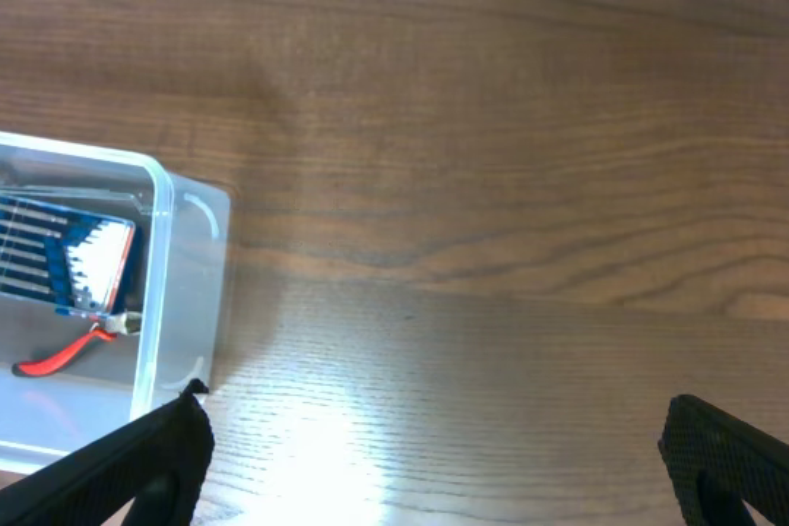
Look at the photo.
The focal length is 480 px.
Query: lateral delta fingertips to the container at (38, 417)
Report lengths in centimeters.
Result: left: 30.8cm
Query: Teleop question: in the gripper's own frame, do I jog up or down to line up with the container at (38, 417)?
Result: down
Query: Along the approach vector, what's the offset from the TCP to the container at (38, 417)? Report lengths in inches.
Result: 8.2in
